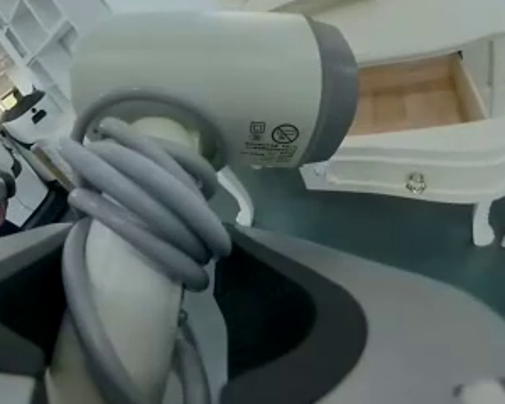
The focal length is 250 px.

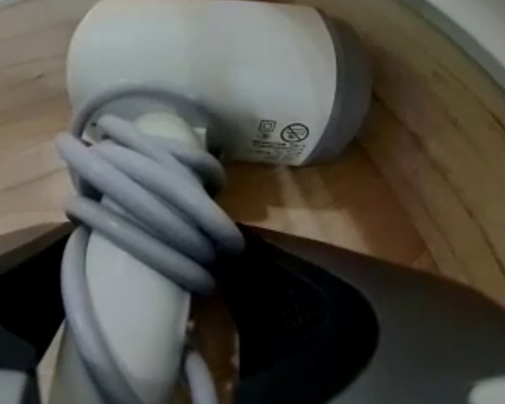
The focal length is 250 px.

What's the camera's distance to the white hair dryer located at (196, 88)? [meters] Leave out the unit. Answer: 0.087
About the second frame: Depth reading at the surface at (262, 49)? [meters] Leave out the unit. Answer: 0.089
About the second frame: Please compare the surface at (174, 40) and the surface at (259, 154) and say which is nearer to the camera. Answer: surface at (174, 40)
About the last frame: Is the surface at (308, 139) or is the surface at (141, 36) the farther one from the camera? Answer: surface at (308, 139)
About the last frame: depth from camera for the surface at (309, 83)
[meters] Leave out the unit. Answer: 0.098
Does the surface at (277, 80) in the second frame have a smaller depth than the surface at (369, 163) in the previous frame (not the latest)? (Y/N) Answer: Y
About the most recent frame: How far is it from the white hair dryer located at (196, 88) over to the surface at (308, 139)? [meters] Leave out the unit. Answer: 0.053
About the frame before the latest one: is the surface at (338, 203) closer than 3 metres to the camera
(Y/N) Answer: Y
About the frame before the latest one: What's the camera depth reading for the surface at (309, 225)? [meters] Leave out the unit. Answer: 1.309
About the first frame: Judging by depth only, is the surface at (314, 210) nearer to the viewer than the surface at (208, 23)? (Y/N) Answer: N
